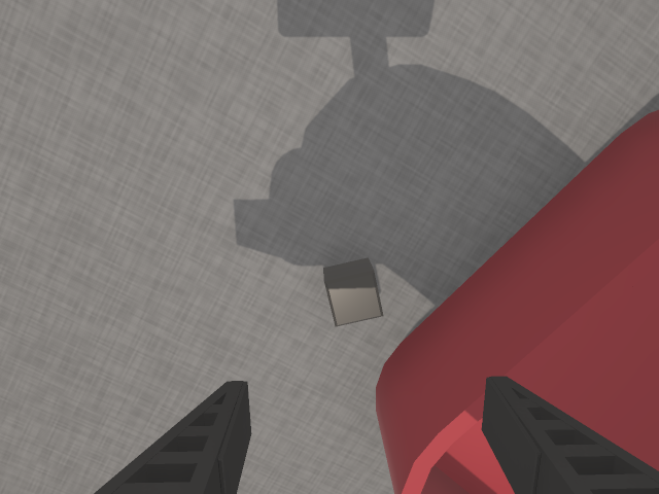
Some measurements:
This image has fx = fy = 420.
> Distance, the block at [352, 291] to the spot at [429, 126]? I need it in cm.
9.0
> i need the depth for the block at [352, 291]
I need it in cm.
20.0
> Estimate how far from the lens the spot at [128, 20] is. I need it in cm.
19.0
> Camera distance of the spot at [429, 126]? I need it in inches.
8.1
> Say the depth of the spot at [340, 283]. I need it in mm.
199
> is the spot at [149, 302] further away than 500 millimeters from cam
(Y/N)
N
